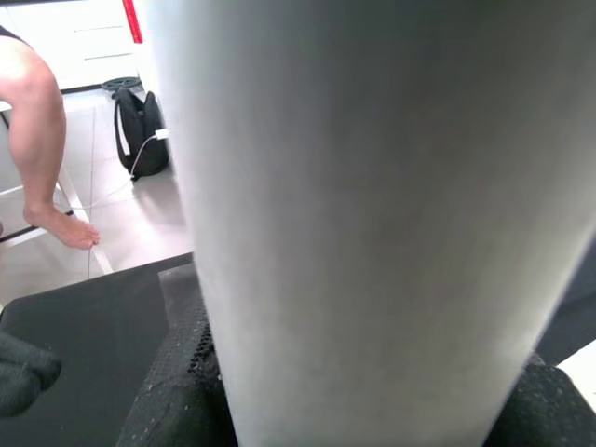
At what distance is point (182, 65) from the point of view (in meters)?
0.04

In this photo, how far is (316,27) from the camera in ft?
0.12

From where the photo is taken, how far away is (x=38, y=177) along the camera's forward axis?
0.95 metres

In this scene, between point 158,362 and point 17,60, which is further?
point 17,60

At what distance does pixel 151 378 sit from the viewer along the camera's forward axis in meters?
0.06

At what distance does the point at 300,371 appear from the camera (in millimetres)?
56

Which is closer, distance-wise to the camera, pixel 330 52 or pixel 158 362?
pixel 330 52

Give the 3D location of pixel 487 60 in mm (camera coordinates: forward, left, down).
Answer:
(36, -18, -15)

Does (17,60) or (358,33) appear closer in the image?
(358,33)

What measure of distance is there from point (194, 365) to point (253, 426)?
0.01 meters

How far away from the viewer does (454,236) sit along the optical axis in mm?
43

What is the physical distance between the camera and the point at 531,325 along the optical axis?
5.4 centimetres

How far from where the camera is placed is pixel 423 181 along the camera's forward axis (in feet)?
0.13

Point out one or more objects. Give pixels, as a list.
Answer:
- black backpack (141, 130)

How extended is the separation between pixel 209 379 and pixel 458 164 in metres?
0.05

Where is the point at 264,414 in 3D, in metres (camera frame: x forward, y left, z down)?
(0.060, 0.005, 0.031)

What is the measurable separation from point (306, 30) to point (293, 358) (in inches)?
1.69
